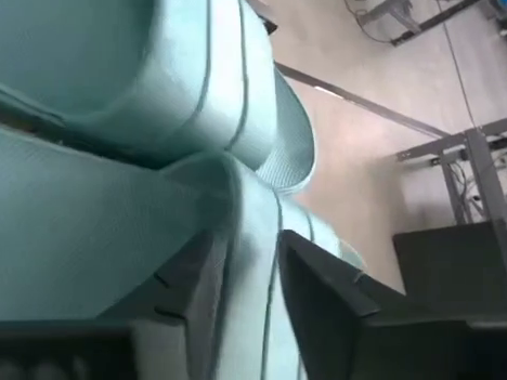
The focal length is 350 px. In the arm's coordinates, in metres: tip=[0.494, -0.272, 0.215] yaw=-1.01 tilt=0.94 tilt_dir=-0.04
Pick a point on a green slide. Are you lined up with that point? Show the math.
Green slide: pixel (245, 250)
Where the gripper would land if lowered straight down: (254, 243)
Error right in the picture: about -0.006 m
Error up in the picture: about -0.003 m
Picture right, in the arm's axes = (cos(yaw), sin(yaw)) = (cos(-1.01), sin(-1.01)) = (0.532, -0.847)
Picture up, in the arm's axes = (-sin(yaw), cos(yaw)) = (0.847, 0.532)
Move = error right * picture right + error up * picture up = -0.006 * (0.532, -0.847) + (-0.003) * (0.847, 0.532) = (-0.006, 0.003) m
New position = tip + move = (0.494, -0.272) + (-0.006, 0.003) = (0.488, -0.269) m
Length of the move = sqrt((-0.006)^2 + 0.003^2) = 0.007 m
Lined up (within 0.02 m)? 0.007 < 0.02, so yes
